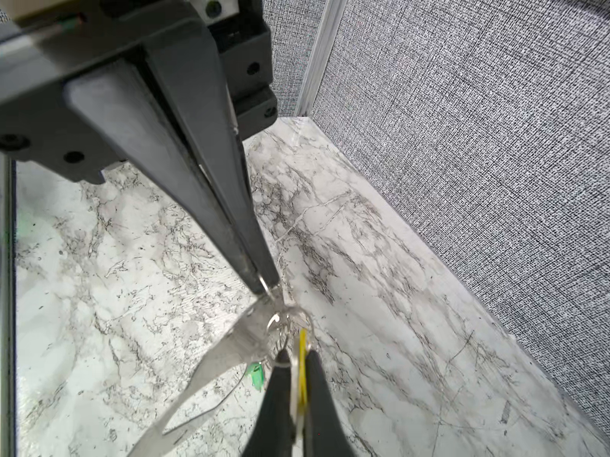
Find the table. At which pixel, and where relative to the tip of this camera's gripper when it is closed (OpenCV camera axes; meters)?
[104,277], offset (-0.276, 0.016, 0.257)

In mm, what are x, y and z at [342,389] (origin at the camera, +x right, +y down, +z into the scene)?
(52, 209, 366)

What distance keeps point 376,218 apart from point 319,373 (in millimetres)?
580

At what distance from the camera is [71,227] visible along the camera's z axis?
0.380 meters

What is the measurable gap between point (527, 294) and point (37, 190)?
0.901 m

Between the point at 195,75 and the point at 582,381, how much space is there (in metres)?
0.750

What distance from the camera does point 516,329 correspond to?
549 mm

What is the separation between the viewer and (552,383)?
1.619 feet

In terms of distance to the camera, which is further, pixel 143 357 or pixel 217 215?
pixel 143 357

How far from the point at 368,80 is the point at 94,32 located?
74.6 centimetres

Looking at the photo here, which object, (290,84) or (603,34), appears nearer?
(603,34)

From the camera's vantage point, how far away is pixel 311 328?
406 mm

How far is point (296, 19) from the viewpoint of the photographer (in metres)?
0.686

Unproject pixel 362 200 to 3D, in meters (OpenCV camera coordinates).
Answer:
(0.146, -0.068, 0.658)

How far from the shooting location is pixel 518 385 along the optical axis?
464 millimetres

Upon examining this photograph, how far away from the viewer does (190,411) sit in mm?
298

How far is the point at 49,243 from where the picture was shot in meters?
0.356

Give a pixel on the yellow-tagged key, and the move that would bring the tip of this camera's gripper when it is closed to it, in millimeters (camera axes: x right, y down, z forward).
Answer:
(303,380), offset (2, -3, -16)

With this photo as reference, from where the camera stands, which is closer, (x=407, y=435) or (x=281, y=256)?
(x=407, y=435)
